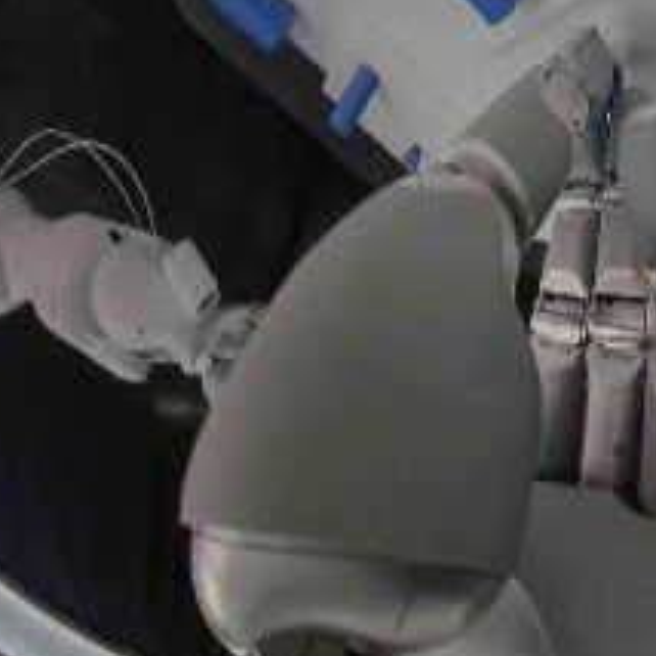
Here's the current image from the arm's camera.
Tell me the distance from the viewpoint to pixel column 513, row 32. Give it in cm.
12.0 cm.
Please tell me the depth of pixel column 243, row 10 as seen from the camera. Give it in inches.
I'd say 10.1 in.
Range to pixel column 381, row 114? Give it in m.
Estimated at 0.285 m.
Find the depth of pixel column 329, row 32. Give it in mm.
Roughly 252 mm.
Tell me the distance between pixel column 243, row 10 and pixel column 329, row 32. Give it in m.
Close to 0.063 m.
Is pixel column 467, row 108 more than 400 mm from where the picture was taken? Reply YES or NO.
NO
